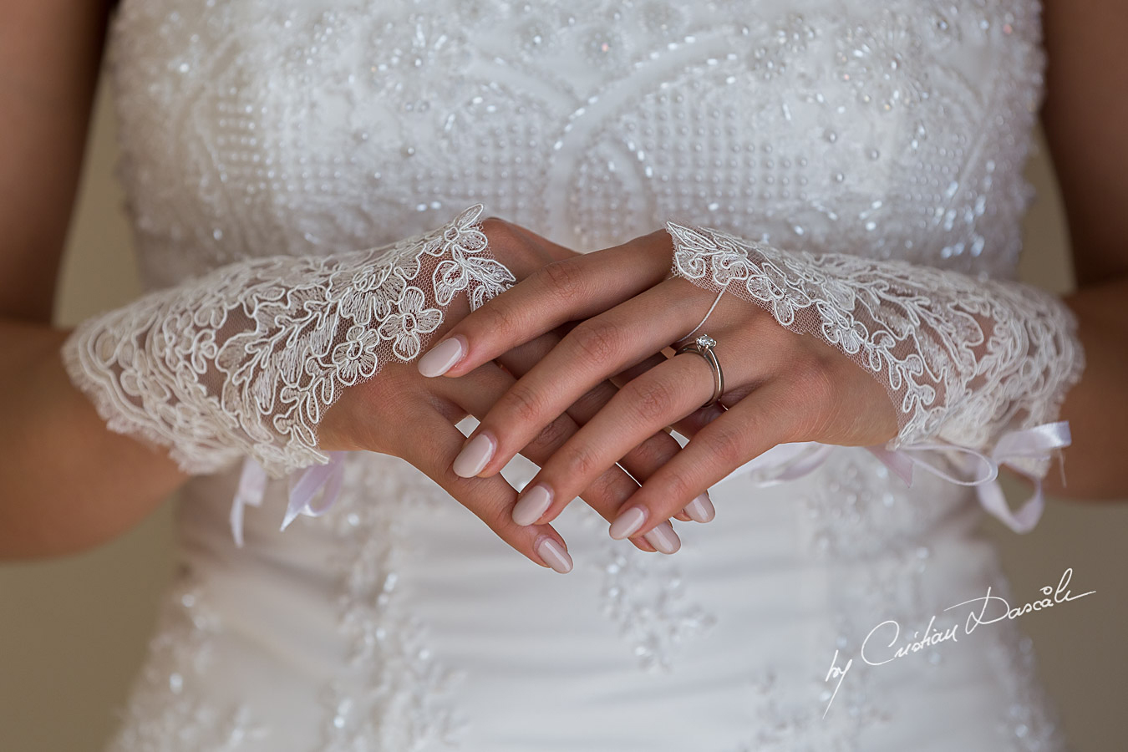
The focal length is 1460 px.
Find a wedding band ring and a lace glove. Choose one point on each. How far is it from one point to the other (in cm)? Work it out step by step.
Wedding band ring: at (711, 358), depth: about 45.4 cm
Lace glove: at (272, 346), depth: about 48.7 cm
Offset in the image plane: about 14.3 cm
Depth offset = 48.7 - 45.4 = 3.3 cm
Distance = sqrt(offset in the image plane^2 + depth offset^2) = sqrt(14.3^2 + 3.3^2) = 14.7 cm
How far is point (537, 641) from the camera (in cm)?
56.7
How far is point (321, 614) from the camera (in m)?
0.584
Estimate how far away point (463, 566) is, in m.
0.574
